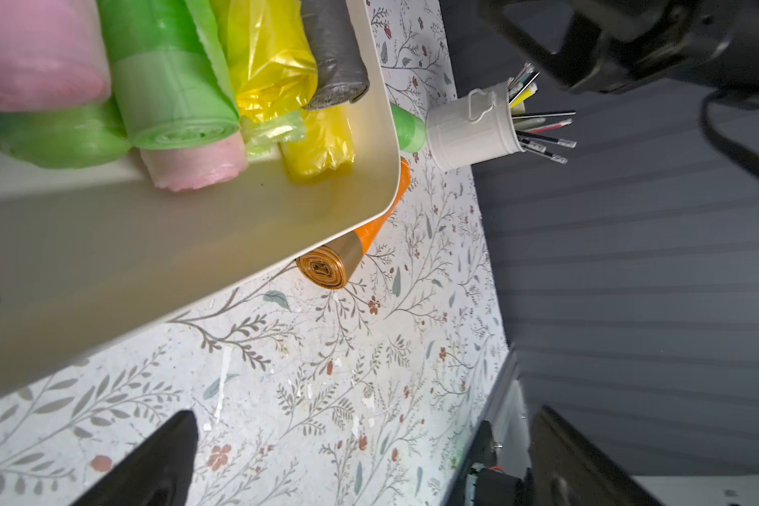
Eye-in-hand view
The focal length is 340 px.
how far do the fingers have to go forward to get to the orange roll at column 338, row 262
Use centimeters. About 14.6 cm along the axis.
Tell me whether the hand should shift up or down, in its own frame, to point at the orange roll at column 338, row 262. Move the gripper down.
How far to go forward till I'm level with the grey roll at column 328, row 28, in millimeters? Roughly 163 mm ahead of the tips.
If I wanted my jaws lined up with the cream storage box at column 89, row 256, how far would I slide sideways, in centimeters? Best guess: 13.1 cm to the left.
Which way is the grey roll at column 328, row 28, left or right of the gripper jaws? The grey roll at column 328, row 28? left.
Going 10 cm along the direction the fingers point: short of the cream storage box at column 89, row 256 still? No
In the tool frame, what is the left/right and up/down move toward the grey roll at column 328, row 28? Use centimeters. Shift 1.9 cm to the left and 10.0 cm up.
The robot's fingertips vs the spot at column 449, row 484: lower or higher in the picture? In the picture, the robot's fingertips appear higher than the spot at column 449, row 484.
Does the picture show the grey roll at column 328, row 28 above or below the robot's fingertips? The grey roll at column 328, row 28 appears above the robot's fingertips in the picture.
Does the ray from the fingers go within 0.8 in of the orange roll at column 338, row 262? No
